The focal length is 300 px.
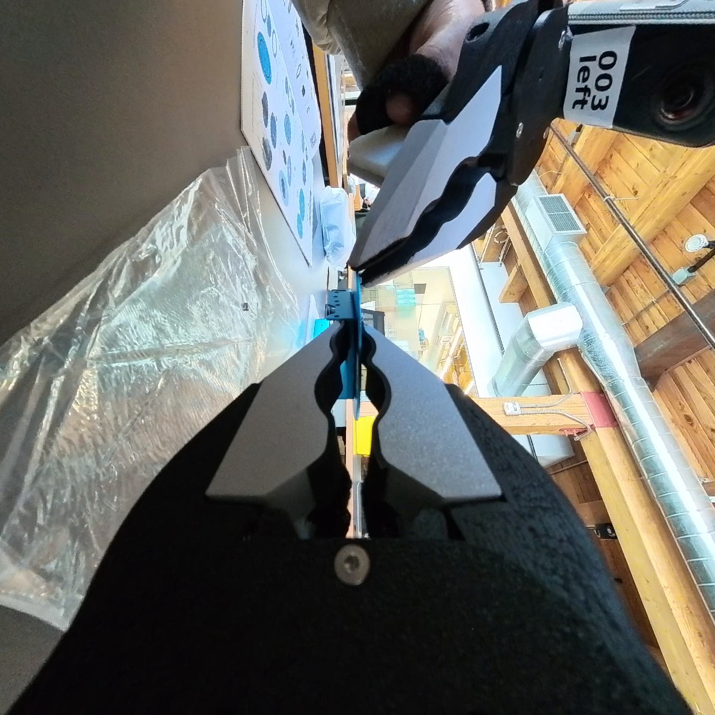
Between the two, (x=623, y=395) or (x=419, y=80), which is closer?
(x=419, y=80)

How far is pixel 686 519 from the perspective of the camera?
6.229 ft

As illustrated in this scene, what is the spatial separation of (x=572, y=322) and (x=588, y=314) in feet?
0.426

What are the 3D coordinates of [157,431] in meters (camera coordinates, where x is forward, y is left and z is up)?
(0.145, 0.096, -0.035)

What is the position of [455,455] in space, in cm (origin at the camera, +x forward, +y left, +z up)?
(7.2, -2.4, -2.4)

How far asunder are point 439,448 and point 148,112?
202mm

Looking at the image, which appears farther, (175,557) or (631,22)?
(631,22)

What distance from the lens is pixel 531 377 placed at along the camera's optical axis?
3.429 metres

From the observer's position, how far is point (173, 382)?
15.7cm

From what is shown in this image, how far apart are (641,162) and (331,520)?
4223 mm

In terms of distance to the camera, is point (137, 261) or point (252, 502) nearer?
point (252, 502)

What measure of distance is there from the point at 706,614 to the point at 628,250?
2.812 metres

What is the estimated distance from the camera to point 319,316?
2.014 ft

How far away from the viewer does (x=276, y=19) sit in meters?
0.352

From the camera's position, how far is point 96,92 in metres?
0.119

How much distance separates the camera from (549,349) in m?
2.891

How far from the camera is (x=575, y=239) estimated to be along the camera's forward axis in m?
3.125

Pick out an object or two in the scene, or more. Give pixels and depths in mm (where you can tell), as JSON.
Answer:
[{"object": "printed sheet", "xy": [282, 116], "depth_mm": 379}, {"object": "disc", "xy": [348, 371]}]
